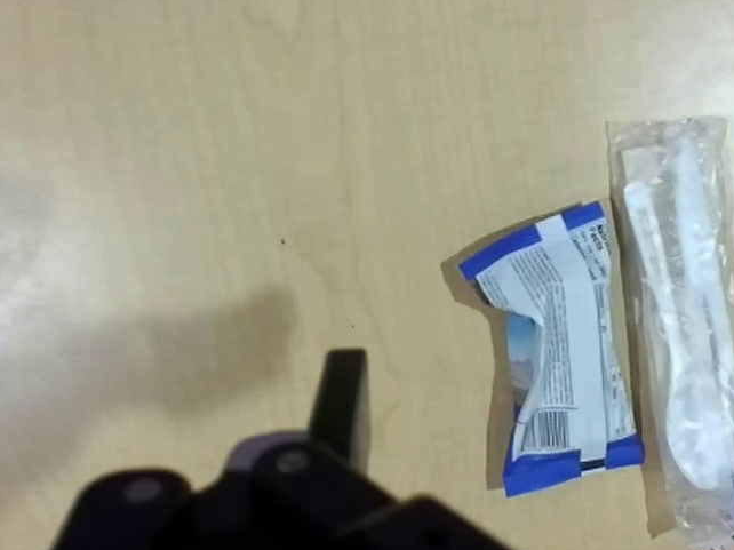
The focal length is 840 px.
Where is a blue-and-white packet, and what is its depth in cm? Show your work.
Pixel: (576, 355)
Endpoints: (529, 225), (580, 475)
Size in the image = √((580 − 529)² + (475 − 225)²) = 255 px
Real size ≈ 12.7 cm
Distance from the camera = focal length × real size ÷ size in the image = 840 × 12.7 ÷ 255 = 41.8 cm
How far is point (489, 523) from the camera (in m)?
0.428
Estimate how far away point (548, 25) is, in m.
0.389
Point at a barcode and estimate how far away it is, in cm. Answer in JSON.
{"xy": [550, 428], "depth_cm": 40.0}
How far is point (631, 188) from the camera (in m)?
0.394
